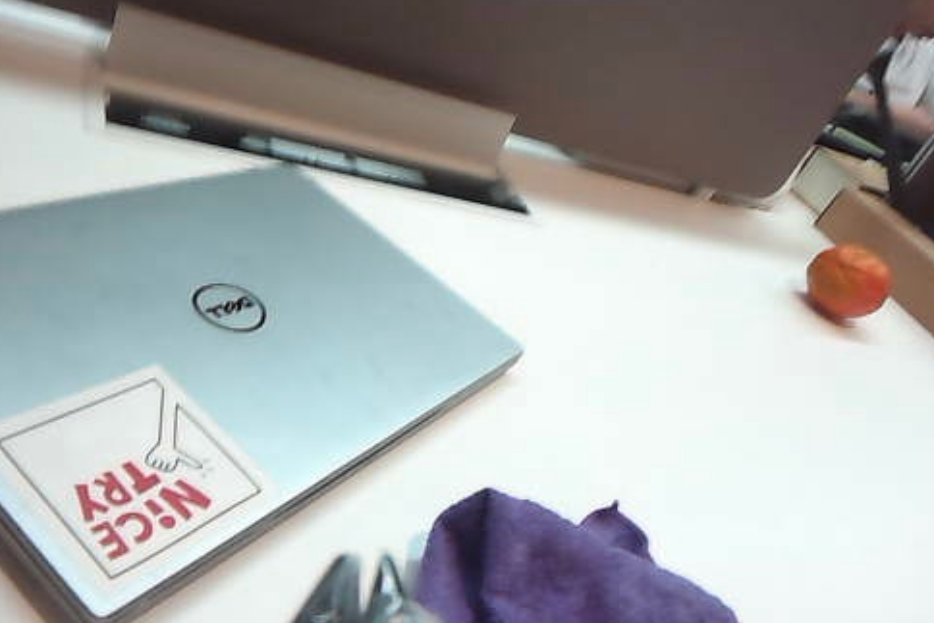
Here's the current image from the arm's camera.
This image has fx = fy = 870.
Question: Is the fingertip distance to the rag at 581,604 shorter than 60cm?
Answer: Yes.

